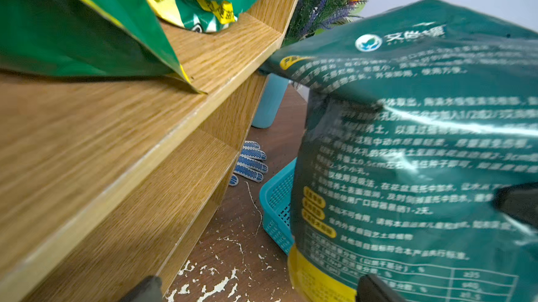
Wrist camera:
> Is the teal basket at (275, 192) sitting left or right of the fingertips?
Right.
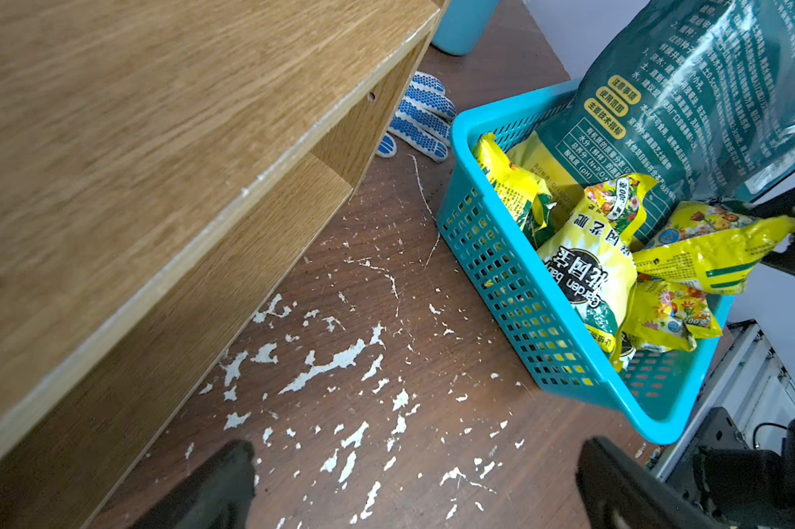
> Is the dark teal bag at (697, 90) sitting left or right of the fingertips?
Right.
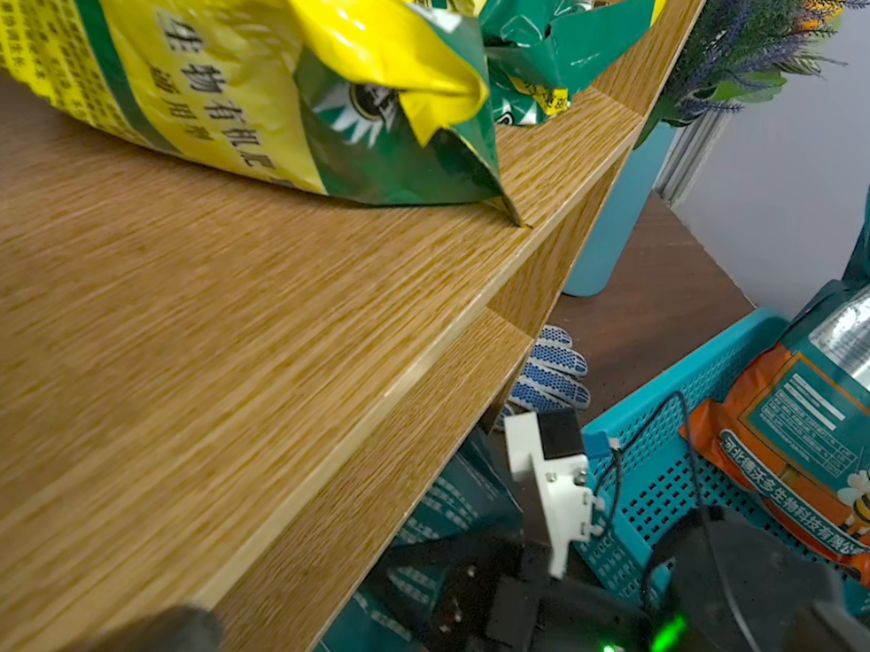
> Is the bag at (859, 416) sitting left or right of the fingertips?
Right.
